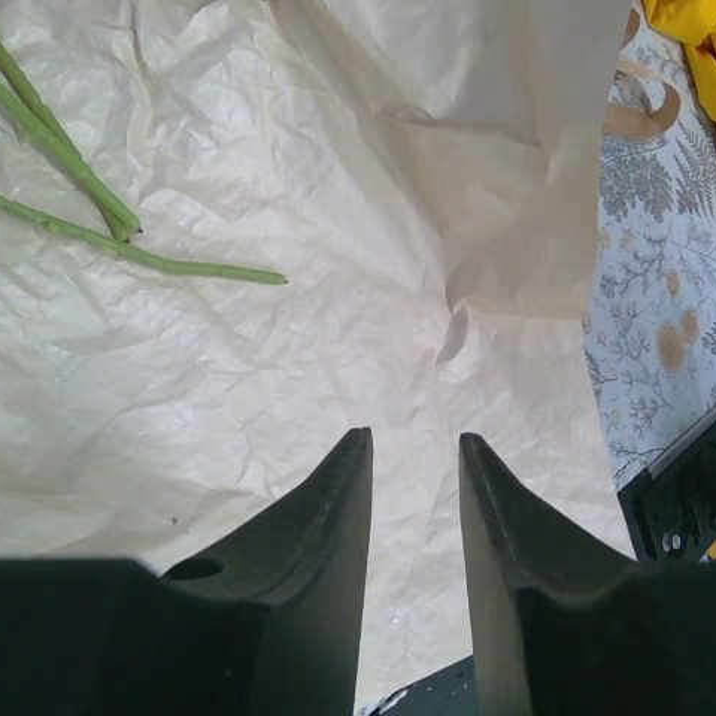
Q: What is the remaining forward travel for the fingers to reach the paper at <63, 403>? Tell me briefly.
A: Roughly 4.5 cm ahead of the tips.
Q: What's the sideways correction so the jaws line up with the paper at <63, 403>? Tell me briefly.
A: Roughly 12.0 cm left for the paper at <63, 403>.
